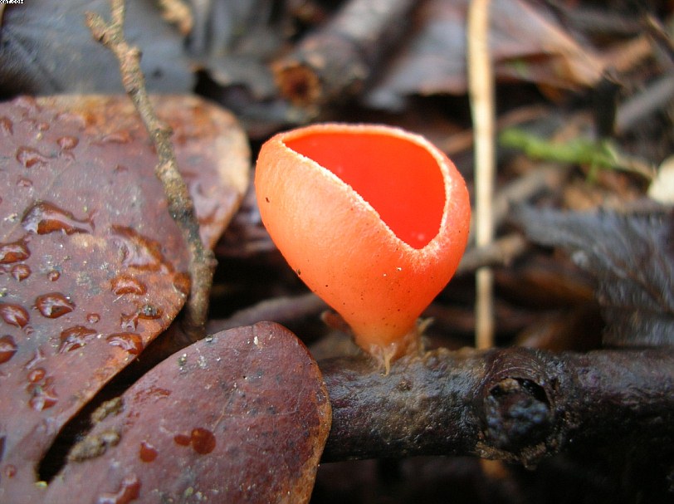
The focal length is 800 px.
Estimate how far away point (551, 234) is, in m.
0.124
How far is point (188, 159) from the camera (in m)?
0.114
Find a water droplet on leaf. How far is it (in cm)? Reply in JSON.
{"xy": [53, 220], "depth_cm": 9.6}
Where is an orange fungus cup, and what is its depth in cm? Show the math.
Pixel: (366, 223)
Edges: (303, 129), (417, 344)
Apparent size = sqrt((417 - 303)**2 + (344 - 129)**2) = 243 px
Actual size ~ 2.9 cm
Depth = focal length * actual size / apparent size = 800 * 2.9 / 243 = 9.5 cm
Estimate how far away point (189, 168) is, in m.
0.113
